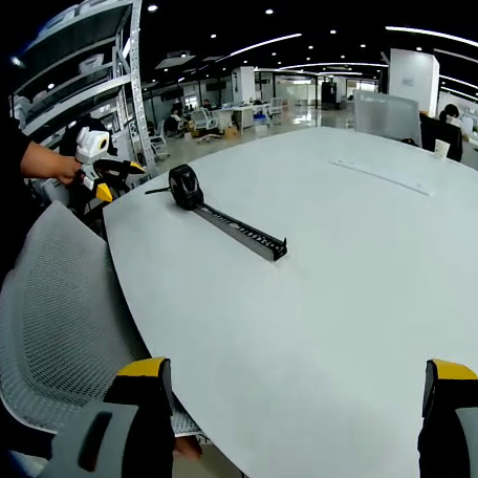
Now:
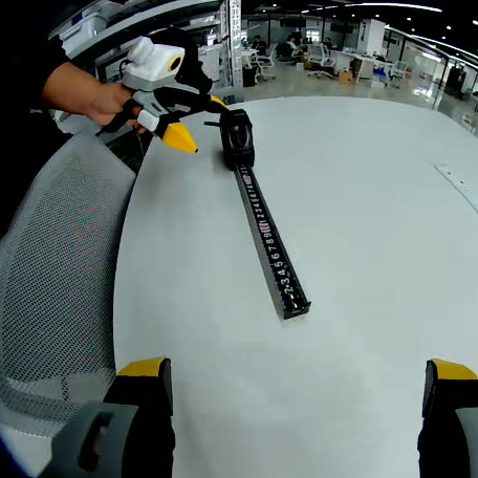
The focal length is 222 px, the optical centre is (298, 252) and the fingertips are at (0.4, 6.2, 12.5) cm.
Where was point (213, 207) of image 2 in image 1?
[184, 236]
